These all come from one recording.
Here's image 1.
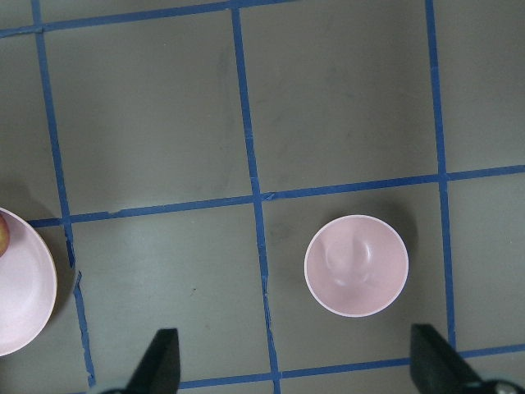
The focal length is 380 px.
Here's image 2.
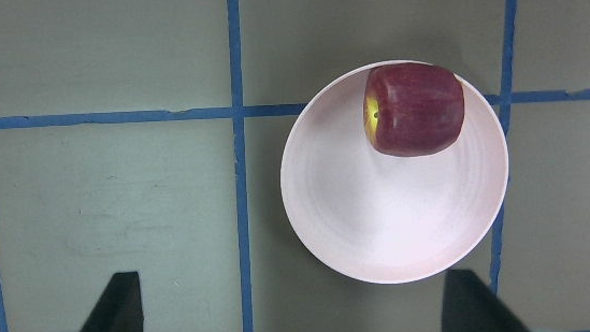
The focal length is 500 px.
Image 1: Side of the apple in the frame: left.
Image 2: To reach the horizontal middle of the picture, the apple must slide left.
